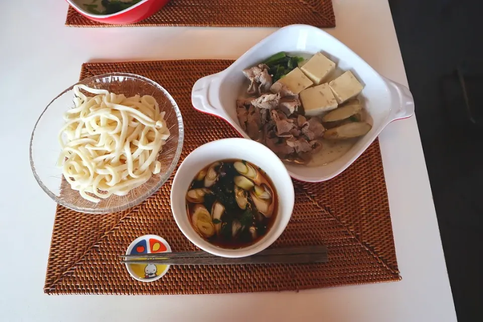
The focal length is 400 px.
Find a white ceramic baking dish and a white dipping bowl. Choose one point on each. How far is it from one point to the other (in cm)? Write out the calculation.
White ceramic baking dish: pixel (312, 43), depth ~ 51.4 cm
White dipping bowl: pixel (225, 153), depth ~ 43.0 cm
Offset across the image ~ 18.1 cm
Depth offset = 51.4 - 43.0 = 8.4 cm
Total distance = sqrt(offset across the image**2 + depth offset**2) = sqrt(18.1**2 + 8.4**2) = 20.0 cm
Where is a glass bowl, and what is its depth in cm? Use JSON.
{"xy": [52, 147], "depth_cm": 46.1}
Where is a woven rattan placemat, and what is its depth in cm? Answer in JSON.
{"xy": [311, 221], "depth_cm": 46.8}
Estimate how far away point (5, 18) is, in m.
0.580
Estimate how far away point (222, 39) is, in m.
0.561
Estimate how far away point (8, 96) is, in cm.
54.1
